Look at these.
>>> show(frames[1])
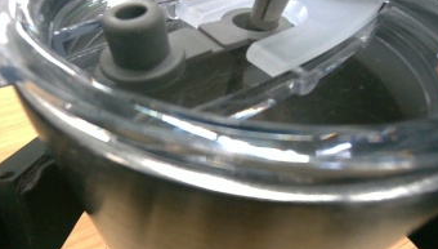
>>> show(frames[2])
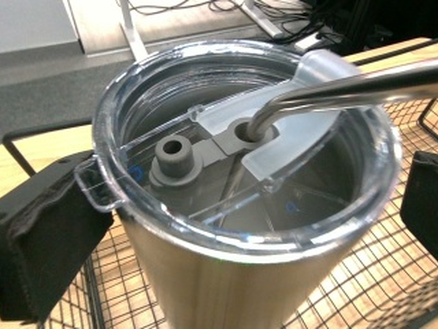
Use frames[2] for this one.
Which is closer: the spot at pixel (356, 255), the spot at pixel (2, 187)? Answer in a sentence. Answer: In the depth comparison of the spot at pixel (356, 255) and the spot at pixel (2, 187), the closer one is the spot at pixel (356, 255).
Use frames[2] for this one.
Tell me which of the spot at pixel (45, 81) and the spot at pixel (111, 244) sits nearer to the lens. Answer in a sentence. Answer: In the depth comparison of the spot at pixel (45, 81) and the spot at pixel (111, 244), the closer one is the spot at pixel (111, 244).
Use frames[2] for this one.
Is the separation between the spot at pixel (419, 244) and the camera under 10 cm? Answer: no
